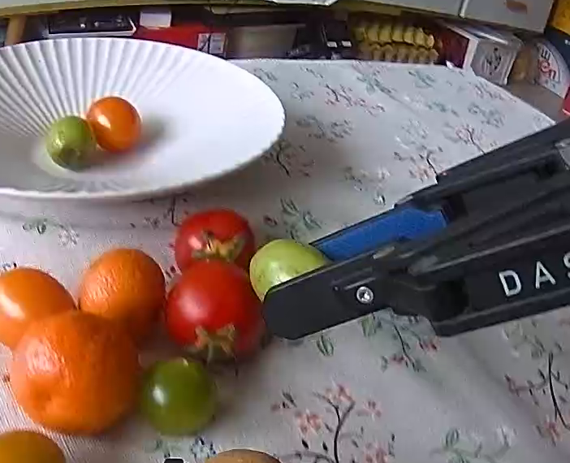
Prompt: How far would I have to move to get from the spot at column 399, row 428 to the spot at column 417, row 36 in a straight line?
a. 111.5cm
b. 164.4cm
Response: b. 164.4cm

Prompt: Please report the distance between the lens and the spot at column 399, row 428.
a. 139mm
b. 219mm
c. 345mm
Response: b. 219mm

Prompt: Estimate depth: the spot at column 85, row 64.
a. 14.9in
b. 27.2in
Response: a. 14.9in

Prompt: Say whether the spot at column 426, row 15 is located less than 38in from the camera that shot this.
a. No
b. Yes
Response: a. No

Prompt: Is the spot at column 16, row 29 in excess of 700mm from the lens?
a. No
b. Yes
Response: b. Yes

